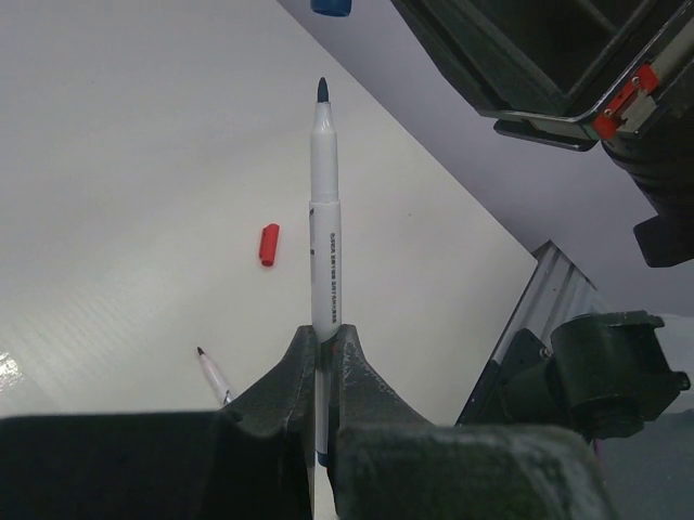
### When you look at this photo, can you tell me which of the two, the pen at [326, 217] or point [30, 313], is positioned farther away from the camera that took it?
point [30, 313]

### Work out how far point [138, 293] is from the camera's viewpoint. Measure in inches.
12.0

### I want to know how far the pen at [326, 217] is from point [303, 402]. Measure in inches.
2.3

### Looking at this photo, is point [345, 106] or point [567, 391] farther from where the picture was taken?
point [345, 106]

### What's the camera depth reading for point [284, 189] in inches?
16.9

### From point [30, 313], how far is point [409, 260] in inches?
13.2

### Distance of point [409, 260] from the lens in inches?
18.3

